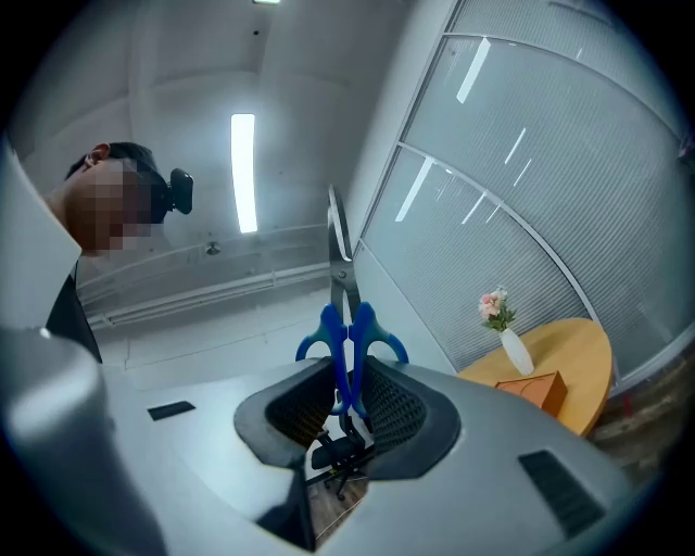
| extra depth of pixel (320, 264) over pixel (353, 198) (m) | 0.69 |
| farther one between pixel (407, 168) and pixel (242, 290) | pixel (242, 290) |
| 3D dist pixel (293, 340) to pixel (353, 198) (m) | 2.10 |
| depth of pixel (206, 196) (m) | 1.73 |
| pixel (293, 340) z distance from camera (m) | 2.22 |
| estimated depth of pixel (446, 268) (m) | 1.12 |
